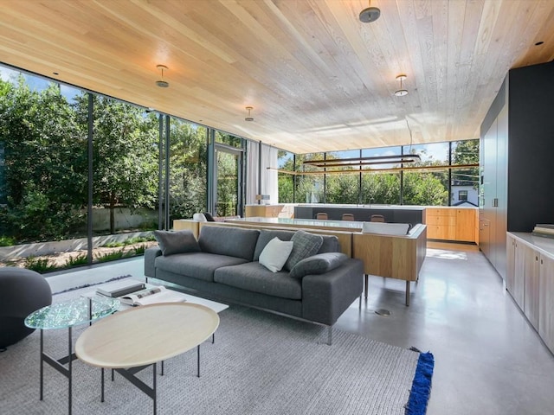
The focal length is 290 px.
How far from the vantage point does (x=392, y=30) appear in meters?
2.89

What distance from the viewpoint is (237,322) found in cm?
290

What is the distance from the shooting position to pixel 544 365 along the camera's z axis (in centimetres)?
220

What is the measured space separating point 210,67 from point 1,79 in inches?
114

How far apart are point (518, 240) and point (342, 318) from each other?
7.10ft

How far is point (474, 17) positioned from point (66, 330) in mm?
4826

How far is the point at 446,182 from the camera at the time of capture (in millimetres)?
8609

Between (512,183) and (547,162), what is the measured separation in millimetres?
406

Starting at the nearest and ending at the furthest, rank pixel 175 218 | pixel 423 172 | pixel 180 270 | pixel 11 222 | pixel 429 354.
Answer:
pixel 429 354 < pixel 180 270 < pixel 11 222 < pixel 175 218 < pixel 423 172

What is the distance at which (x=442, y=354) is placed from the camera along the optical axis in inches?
92.5

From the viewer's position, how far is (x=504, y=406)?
175cm

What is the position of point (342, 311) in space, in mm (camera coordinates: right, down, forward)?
(612, 977, 2691)

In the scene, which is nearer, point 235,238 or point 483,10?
point 483,10

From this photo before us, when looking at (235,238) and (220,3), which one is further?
(235,238)

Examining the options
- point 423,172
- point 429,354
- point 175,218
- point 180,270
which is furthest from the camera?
point 423,172

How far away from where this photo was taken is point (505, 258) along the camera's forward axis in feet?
13.0

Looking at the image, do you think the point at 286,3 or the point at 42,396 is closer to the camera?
the point at 42,396

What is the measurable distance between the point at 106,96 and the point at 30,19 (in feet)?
7.46

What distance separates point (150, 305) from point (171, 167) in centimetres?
456

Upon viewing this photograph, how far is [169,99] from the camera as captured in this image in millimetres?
5086

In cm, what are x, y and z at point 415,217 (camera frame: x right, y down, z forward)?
(323, 23, 673)

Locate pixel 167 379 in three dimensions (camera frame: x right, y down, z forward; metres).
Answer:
(-0.76, 1.19, 1.99)

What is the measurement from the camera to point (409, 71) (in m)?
3.83
